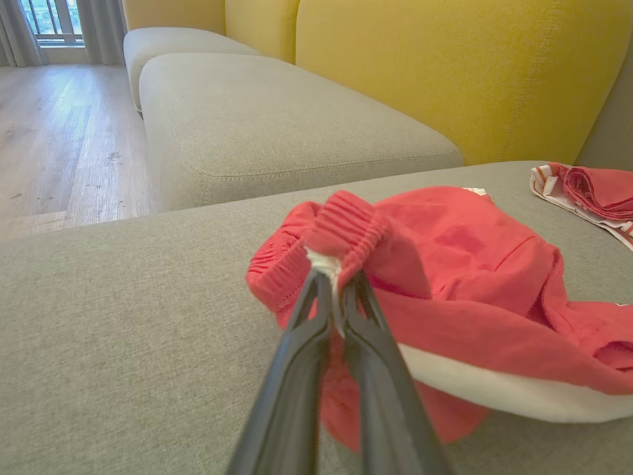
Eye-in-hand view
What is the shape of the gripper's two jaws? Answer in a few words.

Long, narrow and tapering

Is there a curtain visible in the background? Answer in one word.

Yes

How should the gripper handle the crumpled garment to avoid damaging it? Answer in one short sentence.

Grip the fabric gently but firmly and lift it slowly so it doesn't stretch or snag.

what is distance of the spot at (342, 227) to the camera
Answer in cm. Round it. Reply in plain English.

Its depth is about 10 centimeters.

